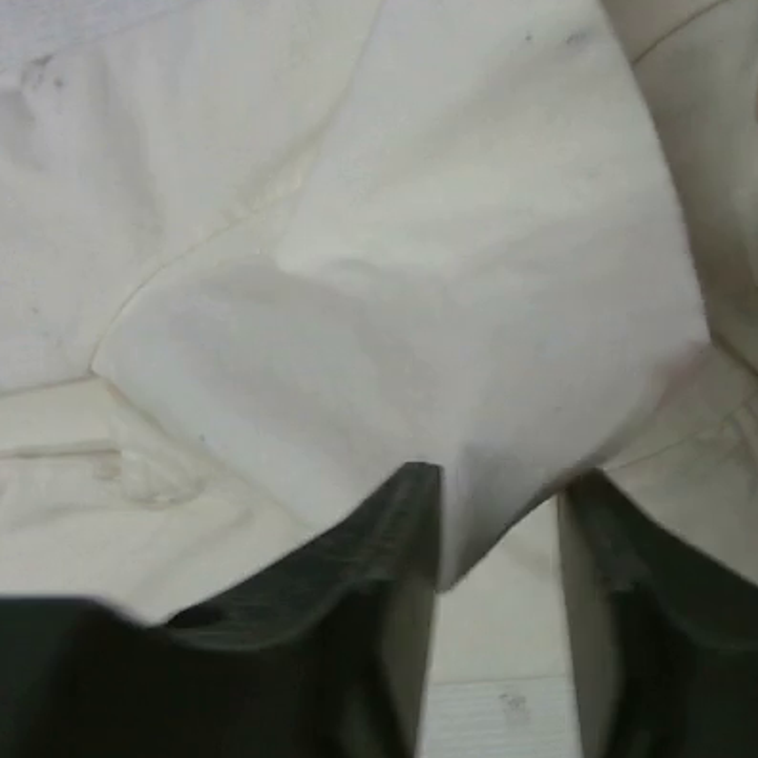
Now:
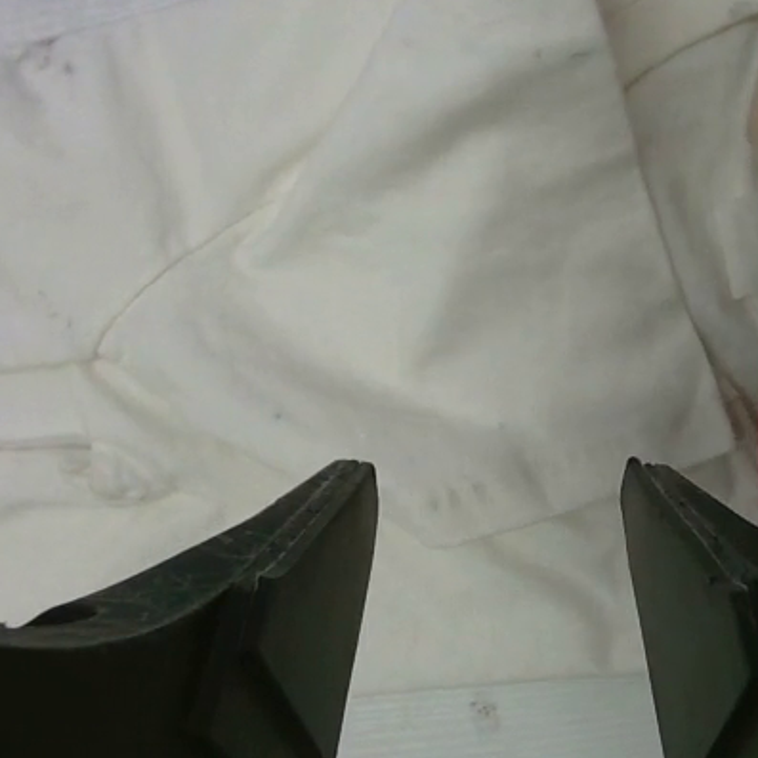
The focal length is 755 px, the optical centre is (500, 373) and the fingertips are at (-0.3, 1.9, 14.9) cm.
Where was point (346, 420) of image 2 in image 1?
[350, 425]
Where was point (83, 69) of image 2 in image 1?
[72, 83]
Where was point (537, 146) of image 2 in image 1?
[541, 135]
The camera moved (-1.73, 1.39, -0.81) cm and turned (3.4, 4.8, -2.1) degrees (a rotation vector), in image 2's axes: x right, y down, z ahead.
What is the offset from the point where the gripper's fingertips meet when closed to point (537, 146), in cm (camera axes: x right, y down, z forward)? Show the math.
In image 1: (541, 135)
Lens distortion: small
Without the rotation = (541, 135) rotated by (-3.4, -4.8, 2.1) degrees = (485, 184)
Shift in x = 485 - 537 = -52 px
Pixels from centre = 485 - 500 = -15 px
Depth = (focal length * move right - pixels from centre * move ahead) / shift = (755 * (-1.73) - (-15) * (-0.81)) / (-52) = (-1306.15 - 12.15) / (-52) = -1318.3 / (-52) = 25.4 cm
Right of the camera = (x - centre x) * depth / focal length = (537 - 500) * 25.4 / 755 = 1.2 cm
Down from the camera = (y - centre y) * depth / focal length = (146 - 373) * 25.4 / 755 = -7.6 cm
From the fingertips = (right, down, depth) - fingertips = (1.2, -7.6, 25.4) - (-0.3, 1.9, 14.9) = (1.5, -9.5, 10.5) cm
Between the fingers? no
